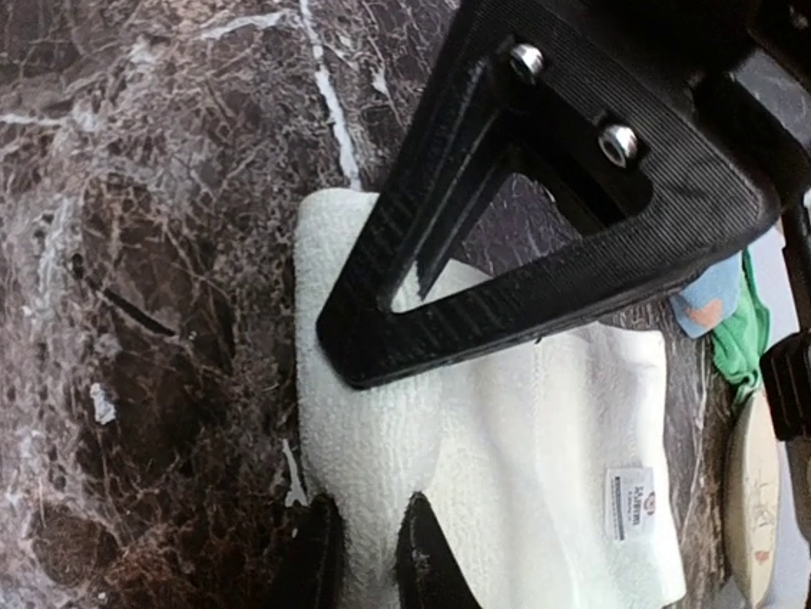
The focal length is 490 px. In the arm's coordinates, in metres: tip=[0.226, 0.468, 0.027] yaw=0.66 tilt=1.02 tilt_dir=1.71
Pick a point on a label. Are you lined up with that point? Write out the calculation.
Label: at (629, 486)
Spot straight below the gripper: (368, 515)
Gap right in the image ≈ 0.138 m
Gap up in the image ≈ -0.008 m (as if seen from straight overhead; perspective puts the point's pixel above the landing spot)
Image right, in the arm's axes = (cos(yaw), sin(yaw)) = (cos(0.66), sin(0.66)) = (0.790, 0.613)
Image up, in the arm's axes = (-sin(yaw), cos(yaw)) = (-0.613, 0.790)
Move = gap right * image right + gap up * image up = 0.138 * (0.790, 0.613) + (-0.008) * (-0.613, 0.790) = (0.114, 0.078) m
Goal = tip + move = (0.226, 0.468) + (0.114, 0.078) = (0.340, 0.546) m
Distance to move = sqrt(0.114^2 + 0.078^2) = 0.138 m
Lined up (within 0.02 m)? 0.138 >= 0.02, so no
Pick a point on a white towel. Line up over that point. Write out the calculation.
White towel: at (512, 440)
Spot straight below the gripper: (368, 515)
Gap right in the image ≈ 0.062 m
Gap up in the image ≈ 0.015 m
Image right, in the arm's axes = (cos(yaw), sin(yaw)) = (cos(0.66), sin(0.66)) = (0.790, 0.613)
Image up, in the arm's axes = (-sin(yaw), cos(yaw)) = (-0.613, 0.790)
Move = gap right * image right + gap up * image up = 0.062 * (0.790, 0.613) + 0.015 * (-0.613, 0.790) = (0.040, 0.050) m
Goal = tip + move = (0.226, 0.468) + (0.040, 0.050) = (0.266, 0.518) m
Distance to move = sqrt(0.040^2 + 0.050^2) = 0.064 m
Lined up before the move (within 0.02 m)? 0.064 >= 0.02, so no
